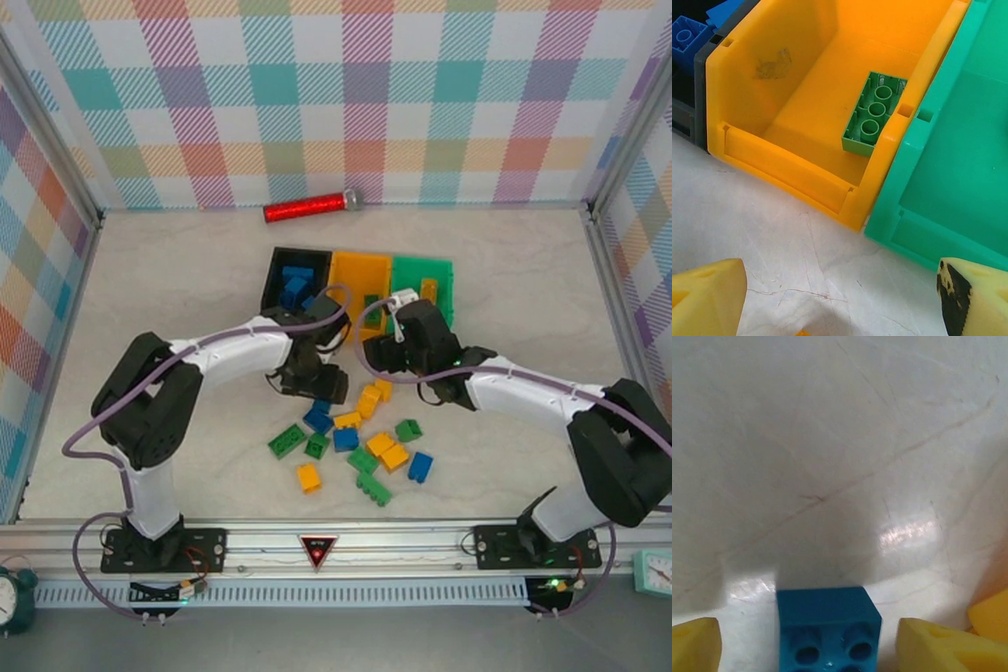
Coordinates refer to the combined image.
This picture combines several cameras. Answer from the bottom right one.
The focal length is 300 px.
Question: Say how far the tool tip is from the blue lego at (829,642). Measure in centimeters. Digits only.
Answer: 0.7

